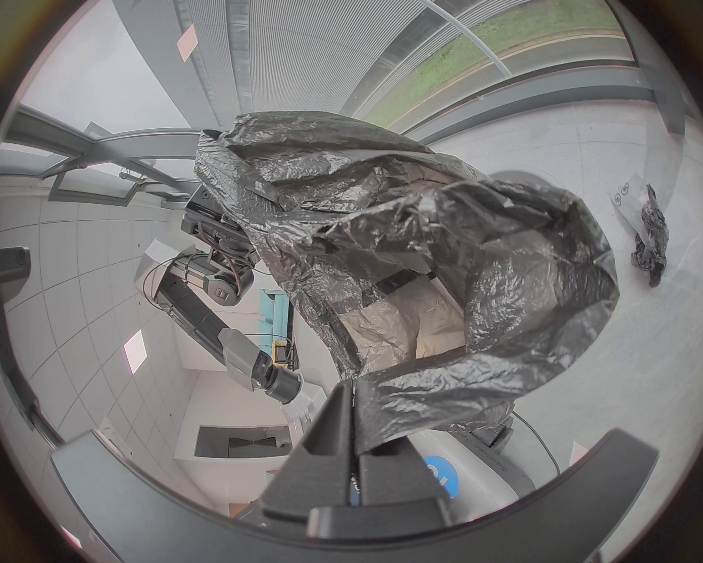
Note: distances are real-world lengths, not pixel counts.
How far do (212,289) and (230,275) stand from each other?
0.146 ft

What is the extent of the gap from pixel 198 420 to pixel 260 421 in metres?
1.726

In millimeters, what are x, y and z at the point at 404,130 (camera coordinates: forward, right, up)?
(692, 239, 677)

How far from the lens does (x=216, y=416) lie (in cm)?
383.9

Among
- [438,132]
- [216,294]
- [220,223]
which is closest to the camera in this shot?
[220,223]

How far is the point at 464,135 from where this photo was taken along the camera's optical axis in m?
0.480

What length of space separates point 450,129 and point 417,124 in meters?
0.184

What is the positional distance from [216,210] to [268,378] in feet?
1.314

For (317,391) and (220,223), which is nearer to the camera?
(220,223)

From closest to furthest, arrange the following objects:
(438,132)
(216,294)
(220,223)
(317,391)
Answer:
(220,223) → (216,294) → (317,391) → (438,132)

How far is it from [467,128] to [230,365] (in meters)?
0.972

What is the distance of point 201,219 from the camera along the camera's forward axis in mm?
159

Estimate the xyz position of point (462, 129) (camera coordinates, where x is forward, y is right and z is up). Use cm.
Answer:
(47.7, 37.6, 51.7)

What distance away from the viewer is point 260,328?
13.568ft

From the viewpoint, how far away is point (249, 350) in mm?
402

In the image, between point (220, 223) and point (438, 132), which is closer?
point (220, 223)

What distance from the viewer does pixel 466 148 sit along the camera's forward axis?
0.479 metres

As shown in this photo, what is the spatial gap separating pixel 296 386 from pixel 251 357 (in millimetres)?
133

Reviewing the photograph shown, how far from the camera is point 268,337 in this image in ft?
13.204

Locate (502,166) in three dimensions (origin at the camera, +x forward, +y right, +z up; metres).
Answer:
(0.380, 0.411, 0.317)

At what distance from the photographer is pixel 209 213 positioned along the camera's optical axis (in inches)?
6.39

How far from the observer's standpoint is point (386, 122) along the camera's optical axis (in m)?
0.661

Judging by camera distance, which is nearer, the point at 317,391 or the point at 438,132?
the point at 317,391
